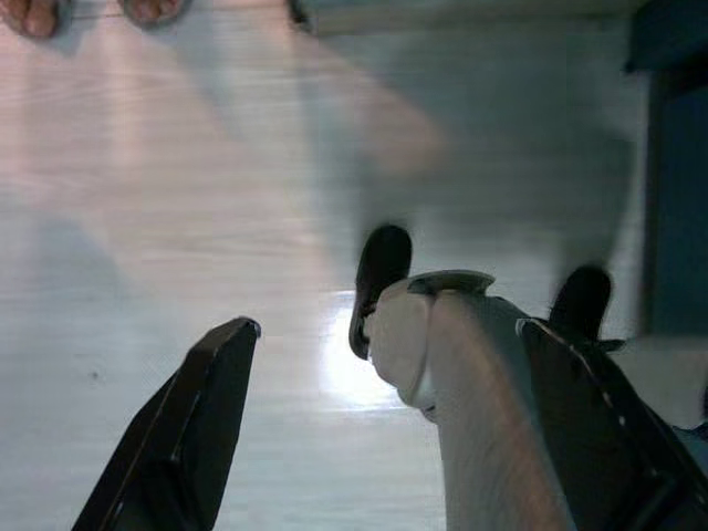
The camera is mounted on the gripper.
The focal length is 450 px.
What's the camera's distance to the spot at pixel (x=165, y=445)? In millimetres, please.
About 68 mm.

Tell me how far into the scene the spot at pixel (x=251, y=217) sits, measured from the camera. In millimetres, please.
The spot at pixel (x=251, y=217) sits about 584 mm away.

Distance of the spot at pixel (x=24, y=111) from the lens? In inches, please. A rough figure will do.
The camera is 22 in from the spot at pixel (x=24, y=111).

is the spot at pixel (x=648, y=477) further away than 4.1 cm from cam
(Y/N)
Y

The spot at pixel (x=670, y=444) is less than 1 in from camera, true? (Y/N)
N

